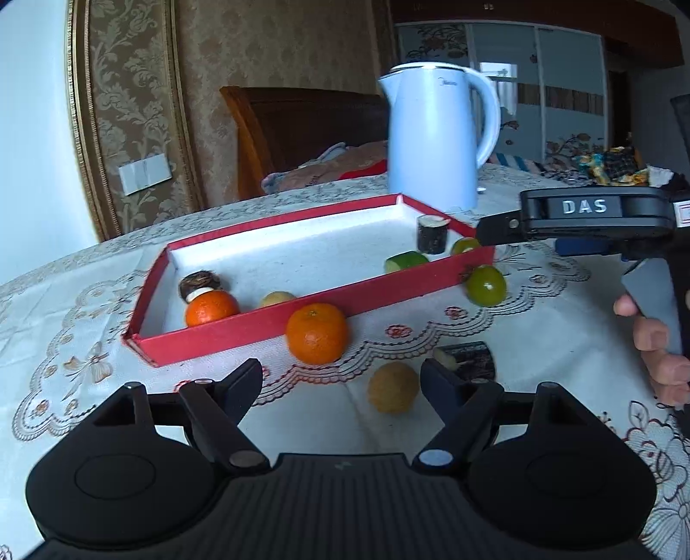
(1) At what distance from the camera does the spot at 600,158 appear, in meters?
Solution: 1.005 meters
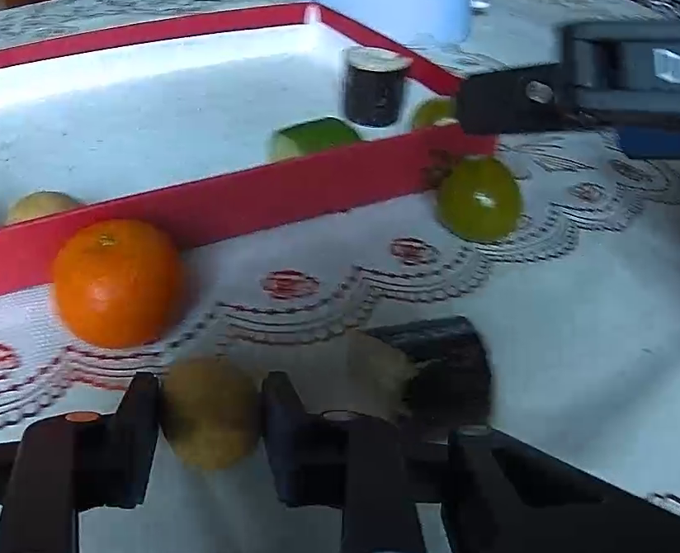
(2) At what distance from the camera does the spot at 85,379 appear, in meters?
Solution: 0.175 meters
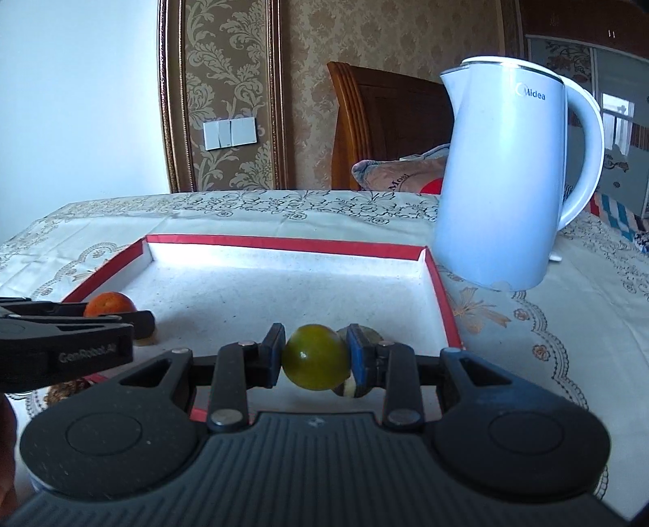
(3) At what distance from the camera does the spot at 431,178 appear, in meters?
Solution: 0.969 meters
